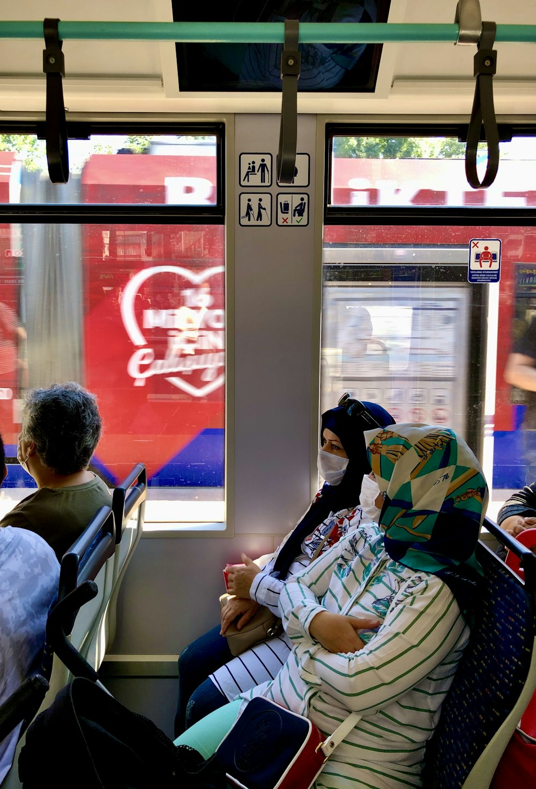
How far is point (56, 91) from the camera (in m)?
1.48
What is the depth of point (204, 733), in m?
1.62
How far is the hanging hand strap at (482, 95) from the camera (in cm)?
147.0
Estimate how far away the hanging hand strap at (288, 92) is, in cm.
143.2
